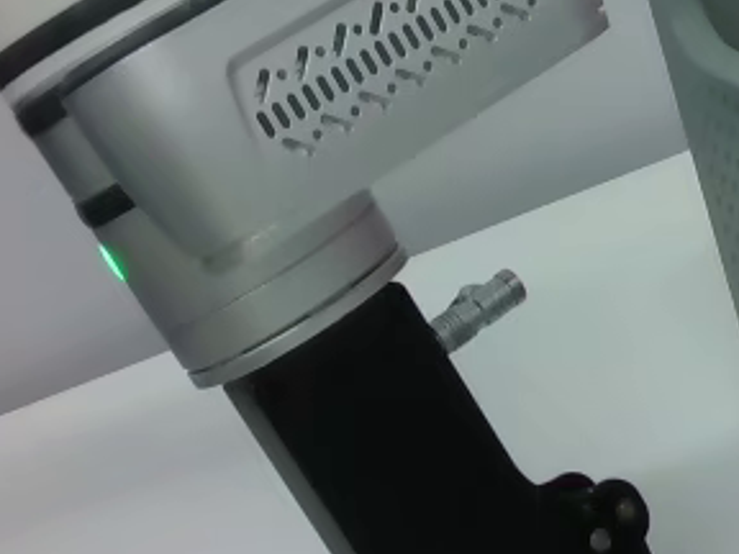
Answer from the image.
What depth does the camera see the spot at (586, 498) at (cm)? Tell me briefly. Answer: The spot at (586, 498) sits 37.3 cm from the camera.
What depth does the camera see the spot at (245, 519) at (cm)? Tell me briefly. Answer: The spot at (245, 519) sits 61.2 cm from the camera.
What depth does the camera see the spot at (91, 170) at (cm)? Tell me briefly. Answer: The spot at (91, 170) sits 34.0 cm from the camera.
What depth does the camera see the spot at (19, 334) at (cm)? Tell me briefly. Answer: The spot at (19, 334) sits 82.9 cm from the camera.
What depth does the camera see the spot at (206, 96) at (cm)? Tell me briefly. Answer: The spot at (206, 96) sits 31.4 cm from the camera.
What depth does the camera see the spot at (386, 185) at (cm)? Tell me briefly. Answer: The spot at (386, 185) sits 85.5 cm from the camera.
